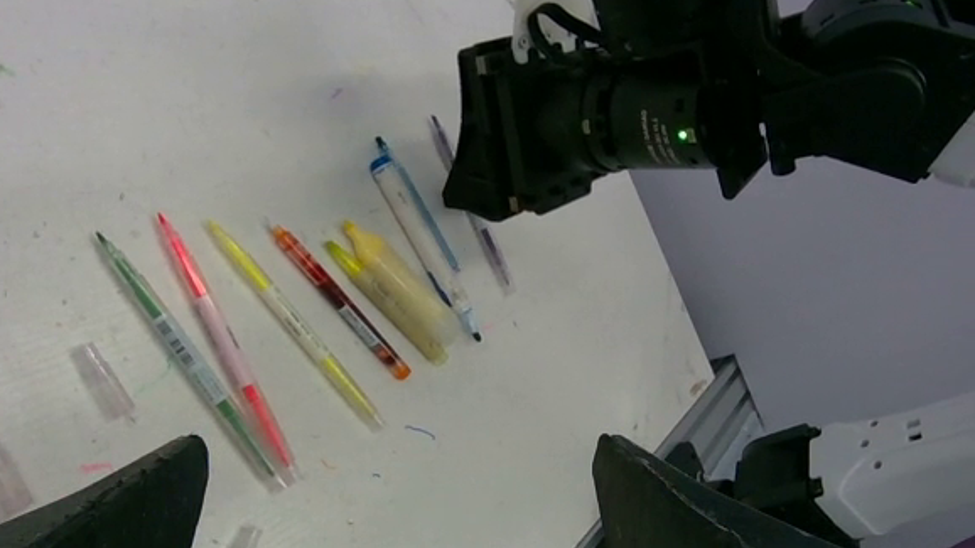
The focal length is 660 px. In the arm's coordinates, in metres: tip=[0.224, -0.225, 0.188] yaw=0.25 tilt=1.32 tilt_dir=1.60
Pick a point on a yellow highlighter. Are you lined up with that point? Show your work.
Yellow highlighter: pixel (393, 290)
Spot straight below the gripper: (131, 521)
Offset right in the image ≈ 0.126 m
Offset up in the image ≈ 0.146 m
Image right, in the arm's axes = (cos(yaw), sin(yaw)) = (cos(0.25), sin(0.25)) = (0.969, 0.247)
Image up, in the arm's axes = (-sin(yaw), cos(yaw)) = (-0.247, 0.969)
Move = offset right × image right + offset up × image up = 0.126 × (0.969, 0.247) + 0.146 × (-0.247, 0.969) = (0.086, 0.173) m
New position = tip + move = (0.224, -0.225) + (0.086, 0.173) = (0.310, -0.052) m
Distance to move = √(0.086² + 0.173²) = 0.193 m
Lined up (within 0.02 m)? 0.193 ≥ 0.02, so no
